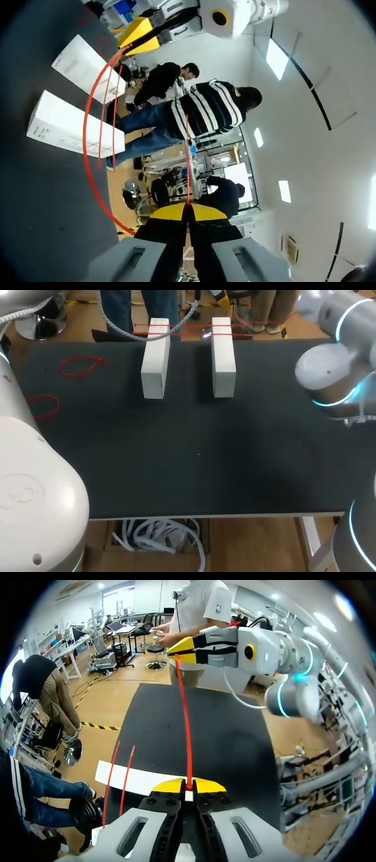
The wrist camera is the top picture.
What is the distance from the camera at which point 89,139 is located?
260 mm

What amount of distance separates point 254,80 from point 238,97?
3000 mm

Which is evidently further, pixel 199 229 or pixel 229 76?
pixel 229 76

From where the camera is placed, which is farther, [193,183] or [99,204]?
[193,183]

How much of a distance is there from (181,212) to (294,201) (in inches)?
132.89

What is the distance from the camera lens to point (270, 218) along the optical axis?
3.28m

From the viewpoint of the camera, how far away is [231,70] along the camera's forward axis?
10.606 feet

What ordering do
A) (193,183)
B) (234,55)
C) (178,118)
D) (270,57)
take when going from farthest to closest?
1. (234,55)
2. (270,57)
3. (193,183)
4. (178,118)

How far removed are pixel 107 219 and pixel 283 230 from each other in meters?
4.27

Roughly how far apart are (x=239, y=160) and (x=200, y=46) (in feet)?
14.77

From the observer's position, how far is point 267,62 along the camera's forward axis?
2092 millimetres

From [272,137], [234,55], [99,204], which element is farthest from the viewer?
[272,137]

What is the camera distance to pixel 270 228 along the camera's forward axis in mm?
3131

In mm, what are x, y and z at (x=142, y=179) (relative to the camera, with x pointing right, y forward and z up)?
(-660, 1885, -556)

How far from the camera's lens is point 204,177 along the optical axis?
1946 mm

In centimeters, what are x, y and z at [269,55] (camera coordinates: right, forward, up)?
(152.8, 191.1, 161.5)

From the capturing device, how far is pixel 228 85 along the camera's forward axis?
1.06m

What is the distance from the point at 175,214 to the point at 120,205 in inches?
61.56

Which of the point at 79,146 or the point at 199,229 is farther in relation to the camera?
the point at 79,146

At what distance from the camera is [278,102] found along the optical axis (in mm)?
2395

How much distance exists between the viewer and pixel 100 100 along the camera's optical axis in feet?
1.40

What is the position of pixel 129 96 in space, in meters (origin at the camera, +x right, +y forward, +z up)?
(-0.931, 2.019, 0.718)

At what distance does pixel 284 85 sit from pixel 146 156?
2.75 metres
